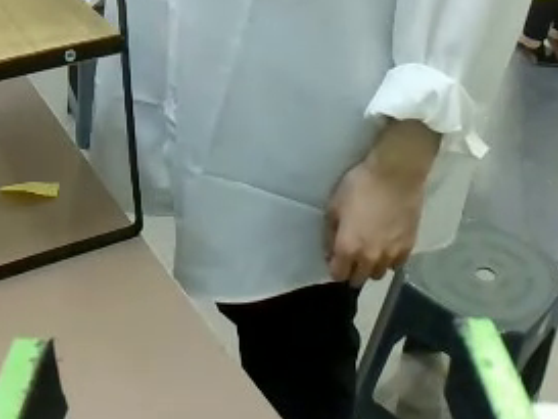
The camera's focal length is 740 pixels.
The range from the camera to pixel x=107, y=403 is 0.42m.
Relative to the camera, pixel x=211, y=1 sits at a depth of 0.59m.
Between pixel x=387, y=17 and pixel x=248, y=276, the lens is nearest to pixel x=387, y=17.
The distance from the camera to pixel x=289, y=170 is 0.64m.
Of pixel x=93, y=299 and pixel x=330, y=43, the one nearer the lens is pixel x=93, y=299.
